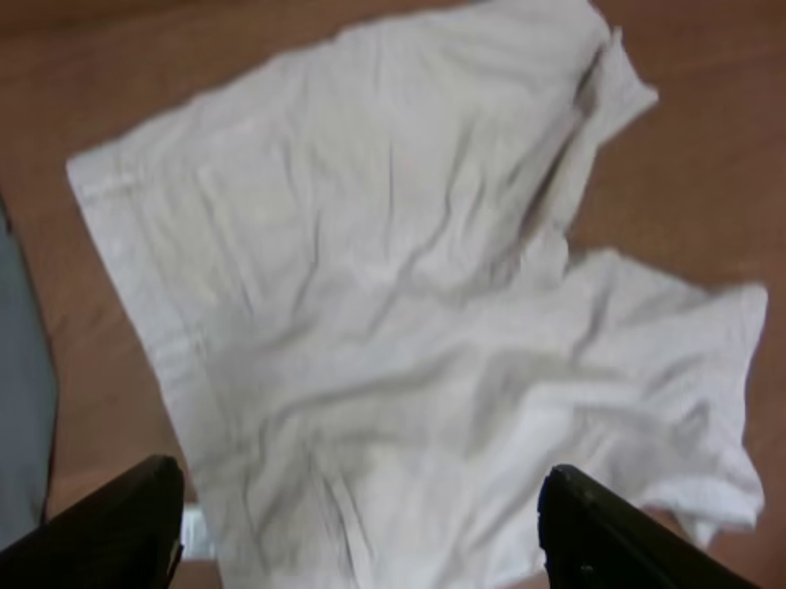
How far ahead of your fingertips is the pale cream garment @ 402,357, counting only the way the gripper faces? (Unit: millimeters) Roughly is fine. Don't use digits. Three hundred twenty-four millimetres
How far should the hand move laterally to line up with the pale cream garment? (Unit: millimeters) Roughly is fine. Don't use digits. Right by thirty-two millimetres
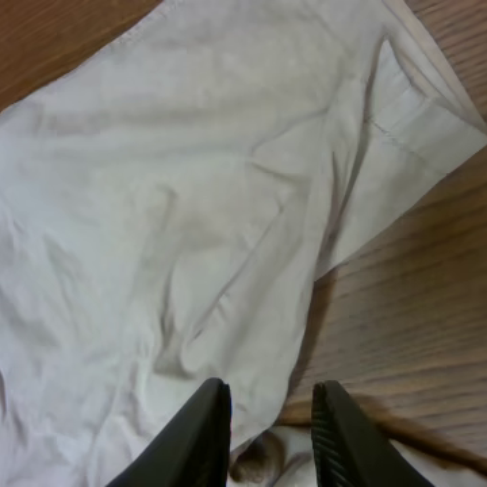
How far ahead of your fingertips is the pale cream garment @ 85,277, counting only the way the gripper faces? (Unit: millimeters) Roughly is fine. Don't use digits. One hundred ninety-three millimetres
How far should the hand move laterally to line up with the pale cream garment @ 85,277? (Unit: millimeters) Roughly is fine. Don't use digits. Left by one hundred twenty-eight millimetres
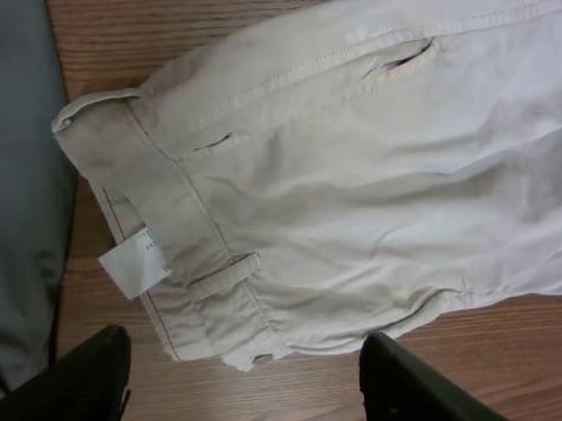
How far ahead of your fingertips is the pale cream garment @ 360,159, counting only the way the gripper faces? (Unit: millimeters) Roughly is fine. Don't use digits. One hundred eighty-five millimetres
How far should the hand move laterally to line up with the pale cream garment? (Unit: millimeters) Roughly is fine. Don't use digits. Right by seventy-eight millimetres
